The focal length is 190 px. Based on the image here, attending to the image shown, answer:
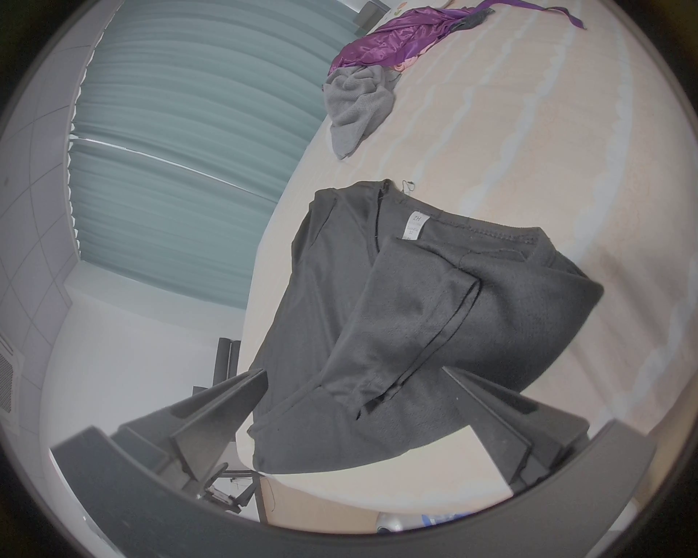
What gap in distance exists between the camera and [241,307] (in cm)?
240.2

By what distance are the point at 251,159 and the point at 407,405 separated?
1761 millimetres

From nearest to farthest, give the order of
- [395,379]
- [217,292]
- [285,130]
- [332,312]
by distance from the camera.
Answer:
[395,379] → [332,312] → [285,130] → [217,292]

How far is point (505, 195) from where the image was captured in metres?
0.099

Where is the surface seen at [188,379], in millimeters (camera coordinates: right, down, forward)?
(-1760, 1098, 1515)

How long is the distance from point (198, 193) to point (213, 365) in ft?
6.109

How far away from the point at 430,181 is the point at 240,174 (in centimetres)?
169.6

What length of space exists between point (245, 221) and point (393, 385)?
1884mm

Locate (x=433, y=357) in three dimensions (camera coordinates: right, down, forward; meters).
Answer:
(0.058, 0.053, 0.116)

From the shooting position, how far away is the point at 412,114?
0.209 meters

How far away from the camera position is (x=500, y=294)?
9.0 cm

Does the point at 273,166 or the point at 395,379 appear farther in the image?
the point at 273,166

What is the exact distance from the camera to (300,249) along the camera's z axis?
384mm

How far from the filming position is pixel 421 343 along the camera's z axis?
0.121 metres

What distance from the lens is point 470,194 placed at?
0.403ft

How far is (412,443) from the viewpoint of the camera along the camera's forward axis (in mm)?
107

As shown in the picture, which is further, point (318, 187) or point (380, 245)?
point (318, 187)

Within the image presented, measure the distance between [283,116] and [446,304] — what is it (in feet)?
5.523

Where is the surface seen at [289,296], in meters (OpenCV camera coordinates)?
(-0.116, 0.034, 0.362)

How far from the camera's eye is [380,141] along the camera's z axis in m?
0.259

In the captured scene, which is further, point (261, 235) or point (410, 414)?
point (261, 235)

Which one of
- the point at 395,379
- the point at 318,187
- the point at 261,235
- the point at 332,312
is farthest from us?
the point at 261,235

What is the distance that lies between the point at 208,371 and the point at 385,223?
2.511 metres
